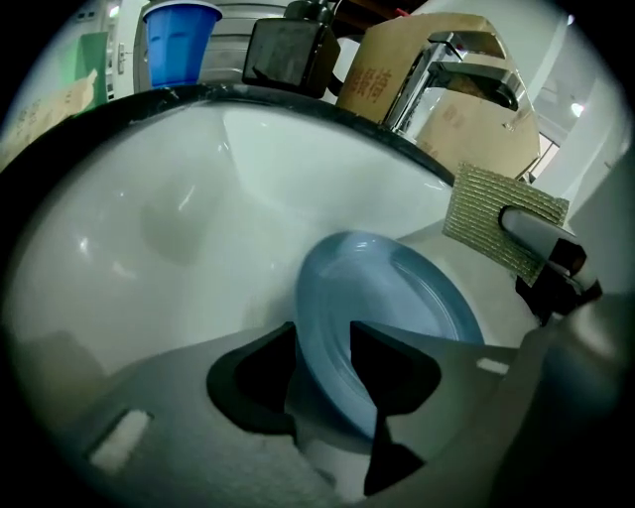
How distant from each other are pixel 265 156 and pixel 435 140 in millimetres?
323

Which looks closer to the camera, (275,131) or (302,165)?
(275,131)

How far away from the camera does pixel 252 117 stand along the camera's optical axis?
0.10 metres

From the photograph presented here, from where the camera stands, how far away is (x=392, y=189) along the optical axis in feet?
0.59

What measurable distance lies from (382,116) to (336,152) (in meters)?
0.11

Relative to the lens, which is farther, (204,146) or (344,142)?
(344,142)

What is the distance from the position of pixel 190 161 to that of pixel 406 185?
234 millimetres

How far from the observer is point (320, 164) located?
0.481 feet

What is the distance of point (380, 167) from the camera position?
0.16 meters

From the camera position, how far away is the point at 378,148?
0.458 feet

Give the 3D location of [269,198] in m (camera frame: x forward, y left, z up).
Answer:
(0.164, 0.058, 0.059)

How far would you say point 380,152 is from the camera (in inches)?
5.63

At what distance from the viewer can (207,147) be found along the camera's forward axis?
3.60 inches

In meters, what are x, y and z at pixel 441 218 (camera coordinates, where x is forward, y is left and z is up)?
(0.225, -0.220, 0.055)

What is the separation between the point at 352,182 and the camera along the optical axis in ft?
0.55

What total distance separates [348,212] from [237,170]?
14.3cm

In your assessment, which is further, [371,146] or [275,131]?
[371,146]
